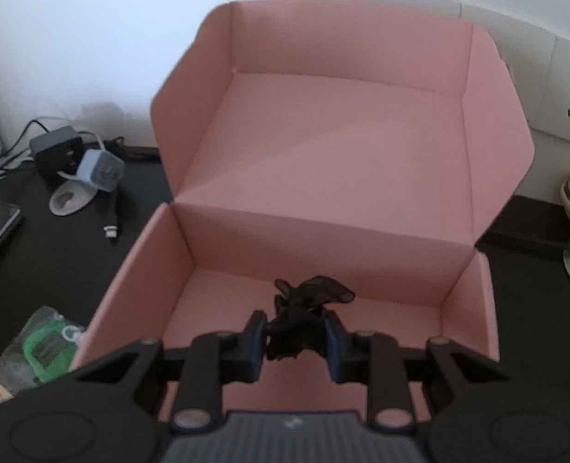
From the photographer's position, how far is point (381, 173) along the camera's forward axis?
178 mm

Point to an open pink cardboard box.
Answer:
(334,164)

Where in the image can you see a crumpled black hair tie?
(302, 311)

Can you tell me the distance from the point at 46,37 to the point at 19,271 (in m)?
0.273

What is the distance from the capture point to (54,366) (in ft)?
0.502

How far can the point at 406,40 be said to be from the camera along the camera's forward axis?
0.191 metres

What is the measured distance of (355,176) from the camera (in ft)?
0.584

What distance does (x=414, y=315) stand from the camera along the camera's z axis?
0.632 feet

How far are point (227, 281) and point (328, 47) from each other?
169mm

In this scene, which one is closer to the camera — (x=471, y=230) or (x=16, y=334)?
(x=471, y=230)

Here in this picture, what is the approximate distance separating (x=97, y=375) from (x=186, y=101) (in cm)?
15.0

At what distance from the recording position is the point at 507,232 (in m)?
0.230

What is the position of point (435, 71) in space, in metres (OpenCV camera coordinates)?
(0.101, -0.109, 0.197)

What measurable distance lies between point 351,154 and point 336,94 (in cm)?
5.2

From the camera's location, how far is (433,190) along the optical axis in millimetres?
170

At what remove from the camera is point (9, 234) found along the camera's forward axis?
0.254 m

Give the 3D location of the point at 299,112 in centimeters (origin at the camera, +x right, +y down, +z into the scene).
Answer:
(0.9, -7.4, 20.3)

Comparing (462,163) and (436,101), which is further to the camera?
(436,101)

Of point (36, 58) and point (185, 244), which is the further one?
point (36, 58)
